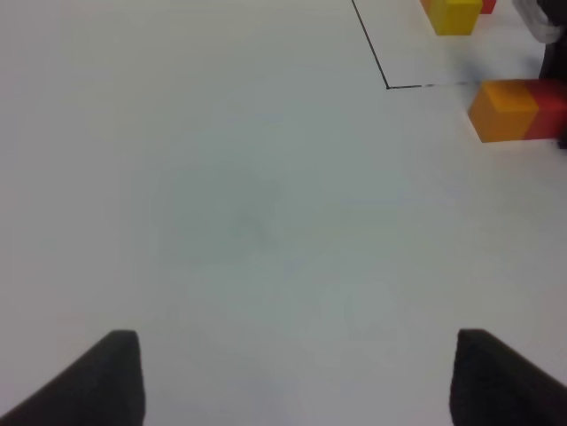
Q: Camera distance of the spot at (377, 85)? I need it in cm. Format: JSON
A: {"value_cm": 54.5}
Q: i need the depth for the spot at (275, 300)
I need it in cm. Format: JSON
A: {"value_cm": 39.6}
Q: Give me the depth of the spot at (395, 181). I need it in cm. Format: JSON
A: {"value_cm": 47.0}
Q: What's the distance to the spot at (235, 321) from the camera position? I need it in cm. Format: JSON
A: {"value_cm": 38.5}
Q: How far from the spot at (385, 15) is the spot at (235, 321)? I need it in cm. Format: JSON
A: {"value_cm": 40.9}
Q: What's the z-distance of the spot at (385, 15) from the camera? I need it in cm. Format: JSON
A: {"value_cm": 61.8}
